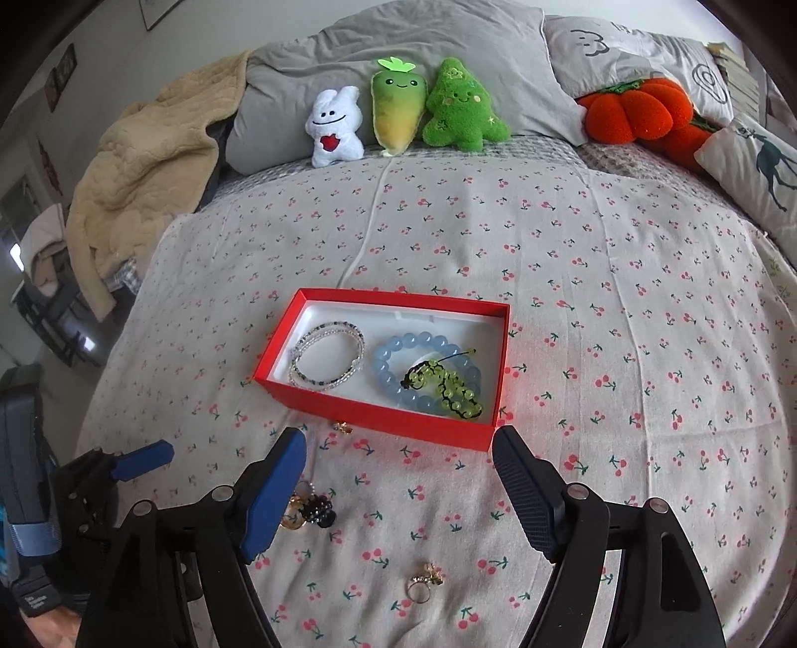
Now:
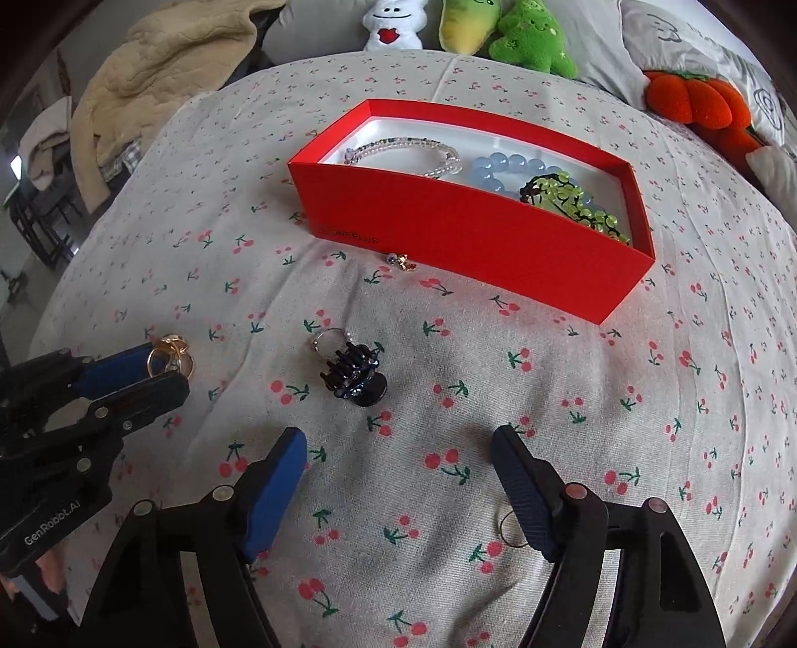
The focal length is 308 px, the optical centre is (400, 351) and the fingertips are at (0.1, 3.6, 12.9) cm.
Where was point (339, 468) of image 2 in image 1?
[317, 561]
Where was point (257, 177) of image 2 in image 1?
[240, 348]
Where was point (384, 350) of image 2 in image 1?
[335, 493]
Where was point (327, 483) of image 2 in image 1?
[312, 568]
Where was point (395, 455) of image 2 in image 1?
[345, 553]
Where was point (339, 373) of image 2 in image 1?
[308, 510]
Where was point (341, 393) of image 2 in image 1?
[311, 520]
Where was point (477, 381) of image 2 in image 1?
[388, 509]
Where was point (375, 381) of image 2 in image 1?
[330, 515]
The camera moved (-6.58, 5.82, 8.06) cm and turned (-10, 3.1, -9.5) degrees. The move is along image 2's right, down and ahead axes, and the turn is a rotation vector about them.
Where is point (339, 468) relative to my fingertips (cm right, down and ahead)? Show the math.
Match in image 1: (317, 561)
Lens distortion: too large to triangulate
Depth ≈ 11.3 cm
Right of the camera ≈ -2.4 cm
Down from the camera ≈ 4.6 cm
From the fingertips = (right, down, depth) − fingertips = (-2.4, 4.6, 11.3) − (0.1, 3.6, 12.9) = (-2.5, 1.0, -1.6) cm
Between the fingers? maybe
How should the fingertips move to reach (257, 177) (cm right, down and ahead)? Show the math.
Match in image 1: (240, 348)
Lens distortion: too large to triangulate
Depth ≈ 20.3 cm
Right of the camera ≈ -11.7 cm
Down from the camera ≈ -14.2 cm
From the fingertips = (right, down, depth) − fingertips = (-11.7, -14.2, 20.3) − (0.1, 3.6, 12.9) = (-11.8, -17.8, 7.4) cm
Between the fingers? no
